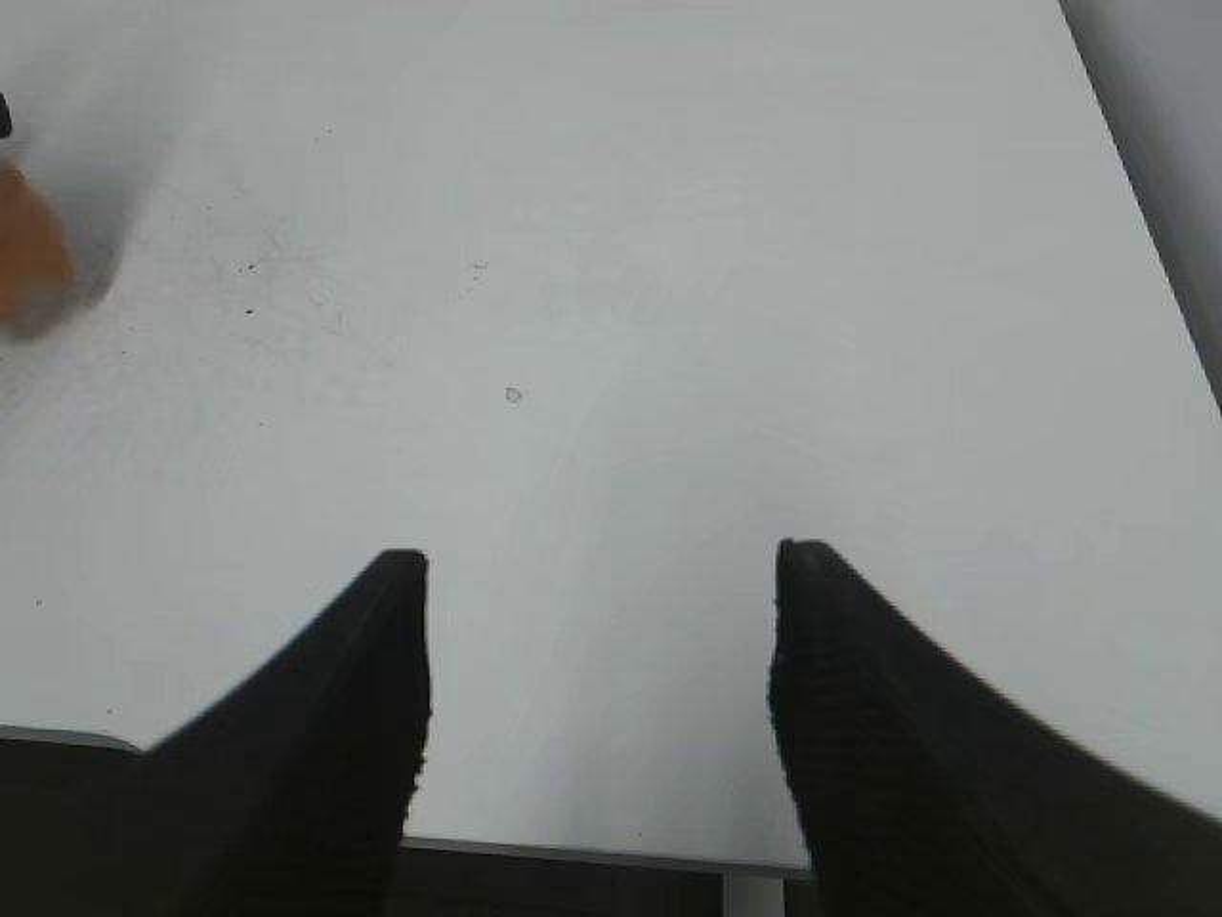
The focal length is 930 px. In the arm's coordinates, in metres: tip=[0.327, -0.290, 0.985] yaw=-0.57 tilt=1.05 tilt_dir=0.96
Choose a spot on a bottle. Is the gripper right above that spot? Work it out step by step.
Bottle: pixel (29, 251)
Spot straight below the gripper: (554, 913)
Offset right in the picture ≈ -0.231 m
Offset up in the picture ≈ 0.256 m
Picture right, in the arm's axes = (cos(yaw), sin(yaw)) = (cos(-0.57), sin(-0.57)) = (0.842, -0.540)
Picture up, in the arm's axes = (-sin(yaw), cos(yaw)) = (0.540, 0.842)
Move = offset right * picture right + offset up * picture up = -0.231 * (0.842, -0.540) + 0.256 * (0.540, 0.842) = (-0.056, 0.340) m
Target = tip + move = (0.327, -0.290) + (-0.056, 0.340) = (0.271, 0.050) m
Distance to move = sqrt((-0.056)^2 + 0.340^2) = 0.345 m
Lined up (within 0.02 m)? 0.345 >= 0.02, so no
